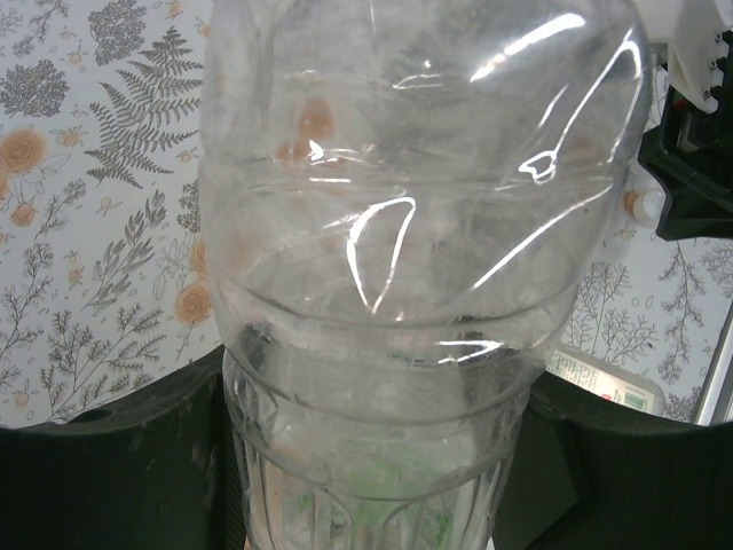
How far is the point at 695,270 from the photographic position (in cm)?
36.1

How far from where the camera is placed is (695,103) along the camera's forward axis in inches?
9.15

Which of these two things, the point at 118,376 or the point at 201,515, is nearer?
the point at 201,515

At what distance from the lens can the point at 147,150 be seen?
0.38 meters

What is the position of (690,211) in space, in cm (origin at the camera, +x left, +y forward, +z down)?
(-21.2, 28.8, -4.2)

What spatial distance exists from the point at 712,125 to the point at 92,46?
1.564 feet

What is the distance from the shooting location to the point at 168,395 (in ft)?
0.28

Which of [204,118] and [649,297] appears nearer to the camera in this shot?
[649,297]

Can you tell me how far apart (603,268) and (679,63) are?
17.5cm

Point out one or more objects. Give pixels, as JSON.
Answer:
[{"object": "plain clear bottle", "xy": [414, 229]}]

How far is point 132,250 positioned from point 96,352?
0.08m

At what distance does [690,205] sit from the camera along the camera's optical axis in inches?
11.10

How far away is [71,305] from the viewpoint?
34.3cm

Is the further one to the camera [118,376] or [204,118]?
[204,118]

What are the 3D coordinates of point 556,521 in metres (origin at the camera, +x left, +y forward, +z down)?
(-0.033, 0.076, 0.042)

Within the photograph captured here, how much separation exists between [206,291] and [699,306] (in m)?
0.39

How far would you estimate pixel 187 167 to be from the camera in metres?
0.37

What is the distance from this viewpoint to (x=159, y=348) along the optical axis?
0.34 m
